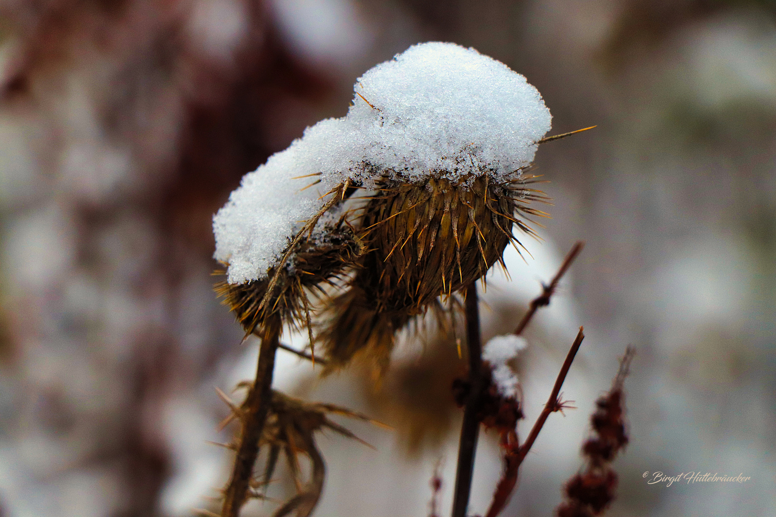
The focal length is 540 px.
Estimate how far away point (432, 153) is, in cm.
7.5
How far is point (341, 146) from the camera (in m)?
0.08
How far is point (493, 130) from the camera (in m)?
0.08
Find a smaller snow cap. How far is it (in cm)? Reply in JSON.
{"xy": [500, 360], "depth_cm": 9.8}
